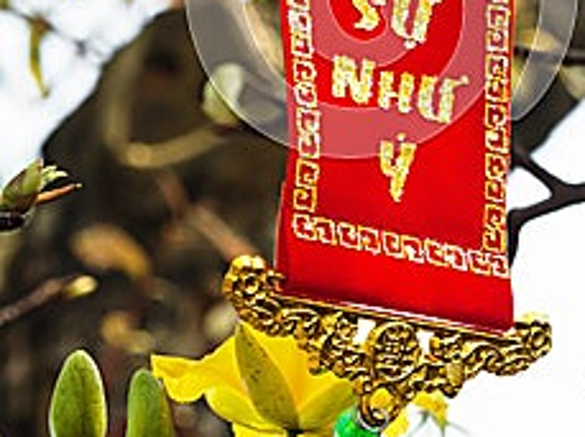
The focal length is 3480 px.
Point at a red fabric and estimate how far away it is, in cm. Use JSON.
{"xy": [366, 3], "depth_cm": 63.8}
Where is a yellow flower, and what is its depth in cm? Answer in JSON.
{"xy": [259, 387], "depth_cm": 61.2}
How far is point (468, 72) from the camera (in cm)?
65.3
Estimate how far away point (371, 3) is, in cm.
64.0
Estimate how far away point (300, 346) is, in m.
0.61
